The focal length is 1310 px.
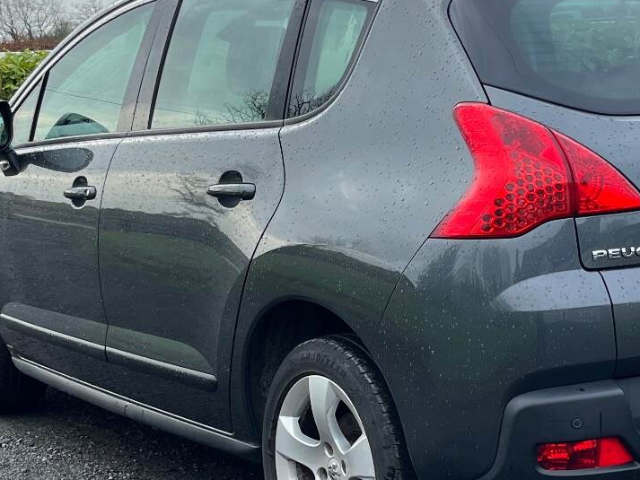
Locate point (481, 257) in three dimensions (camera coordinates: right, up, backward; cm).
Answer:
(37, -4, -296)

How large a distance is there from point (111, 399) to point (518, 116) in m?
2.18

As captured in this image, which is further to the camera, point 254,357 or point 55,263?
point 55,263

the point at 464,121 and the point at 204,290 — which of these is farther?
the point at 204,290

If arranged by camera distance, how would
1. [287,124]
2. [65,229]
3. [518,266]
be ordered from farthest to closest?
[65,229]
[287,124]
[518,266]

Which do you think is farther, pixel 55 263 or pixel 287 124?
pixel 55 263

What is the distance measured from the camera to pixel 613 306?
9.49 ft

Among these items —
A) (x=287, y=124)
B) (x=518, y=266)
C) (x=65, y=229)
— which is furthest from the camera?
(x=65, y=229)

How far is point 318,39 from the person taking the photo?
3.76 metres

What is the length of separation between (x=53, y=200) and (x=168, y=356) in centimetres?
97

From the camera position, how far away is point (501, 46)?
321 centimetres

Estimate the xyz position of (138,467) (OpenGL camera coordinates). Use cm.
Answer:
(-68, -87, -504)

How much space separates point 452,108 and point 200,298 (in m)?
1.14

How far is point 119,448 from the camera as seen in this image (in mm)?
5351

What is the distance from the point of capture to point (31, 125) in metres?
5.32

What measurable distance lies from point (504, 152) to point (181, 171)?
1.35 m

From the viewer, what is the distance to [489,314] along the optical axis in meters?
2.94

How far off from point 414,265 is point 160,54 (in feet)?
5.71

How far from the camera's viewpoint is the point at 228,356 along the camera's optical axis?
3850mm

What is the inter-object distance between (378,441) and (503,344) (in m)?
0.51

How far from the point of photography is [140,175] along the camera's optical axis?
4.27m

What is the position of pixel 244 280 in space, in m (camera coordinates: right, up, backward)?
(-0.21, -0.11, -3.69)

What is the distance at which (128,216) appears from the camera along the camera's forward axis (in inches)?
169
